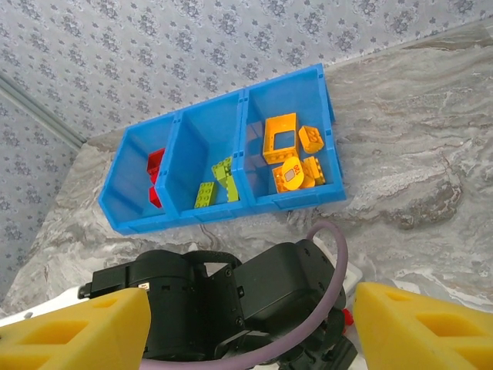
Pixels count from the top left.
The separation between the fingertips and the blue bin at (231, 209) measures 42 cm.
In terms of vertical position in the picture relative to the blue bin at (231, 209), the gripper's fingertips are further down.
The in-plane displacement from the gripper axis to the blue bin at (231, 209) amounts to 3 cm to the left and 18 cm down.
